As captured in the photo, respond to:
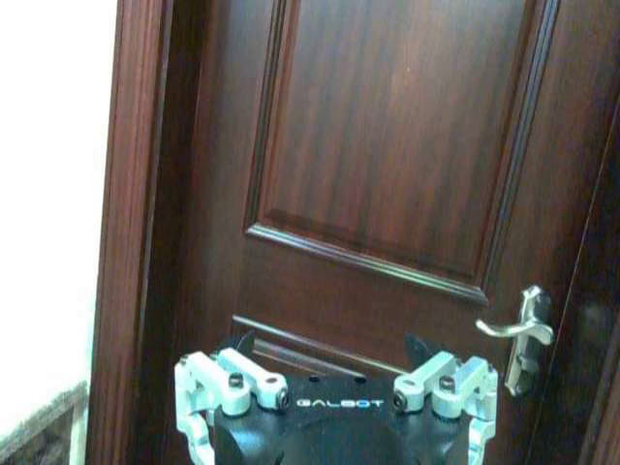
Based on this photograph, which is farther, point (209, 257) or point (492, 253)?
point (209, 257)

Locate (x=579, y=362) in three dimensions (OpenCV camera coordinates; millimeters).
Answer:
(401, 144, 471)

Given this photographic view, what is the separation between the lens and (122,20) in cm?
46.8

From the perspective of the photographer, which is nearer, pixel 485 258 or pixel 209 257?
pixel 485 258

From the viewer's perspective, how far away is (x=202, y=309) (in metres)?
0.602

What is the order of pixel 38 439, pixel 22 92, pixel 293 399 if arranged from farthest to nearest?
pixel 22 92
pixel 38 439
pixel 293 399

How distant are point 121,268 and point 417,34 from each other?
1.834ft

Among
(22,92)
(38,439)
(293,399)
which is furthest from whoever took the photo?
(22,92)

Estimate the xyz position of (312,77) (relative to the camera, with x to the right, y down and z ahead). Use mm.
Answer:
(-3, -206, 545)

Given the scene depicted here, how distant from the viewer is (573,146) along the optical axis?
50.3 centimetres

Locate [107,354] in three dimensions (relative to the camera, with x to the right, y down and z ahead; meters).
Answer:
(-0.341, 0.147, 0.514)

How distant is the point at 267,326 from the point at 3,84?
535 millimetres

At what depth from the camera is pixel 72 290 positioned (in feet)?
1.696

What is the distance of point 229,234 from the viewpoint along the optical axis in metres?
0.585

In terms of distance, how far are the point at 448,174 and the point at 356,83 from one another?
19.5cm

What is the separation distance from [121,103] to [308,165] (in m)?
0.301

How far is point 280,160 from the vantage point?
56.4 cm

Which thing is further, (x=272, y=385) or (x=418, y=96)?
(x=418, y=96)

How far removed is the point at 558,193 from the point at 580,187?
0.033 m

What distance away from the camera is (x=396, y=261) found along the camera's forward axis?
1.817 feet

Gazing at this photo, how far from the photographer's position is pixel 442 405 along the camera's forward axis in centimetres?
12.6

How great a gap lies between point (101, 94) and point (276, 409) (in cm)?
54.3

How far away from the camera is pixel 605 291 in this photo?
0.450 meters
